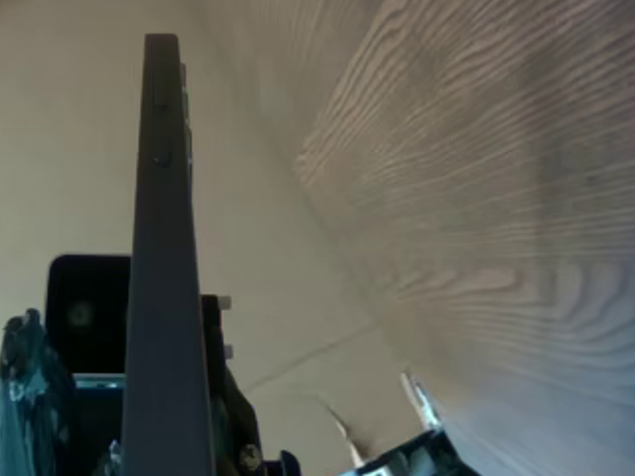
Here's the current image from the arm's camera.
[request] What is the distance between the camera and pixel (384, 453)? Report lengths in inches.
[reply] 33.0 inches.
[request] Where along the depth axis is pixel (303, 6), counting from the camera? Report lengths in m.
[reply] 0.469 meters.
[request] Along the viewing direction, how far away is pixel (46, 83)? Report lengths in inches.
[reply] 32.1 inches.
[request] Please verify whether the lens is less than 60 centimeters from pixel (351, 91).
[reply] Yep.
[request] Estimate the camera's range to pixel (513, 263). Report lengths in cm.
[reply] 39.1 centimeters.
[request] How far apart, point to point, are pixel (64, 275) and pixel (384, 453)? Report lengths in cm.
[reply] 70.9 centimeters.
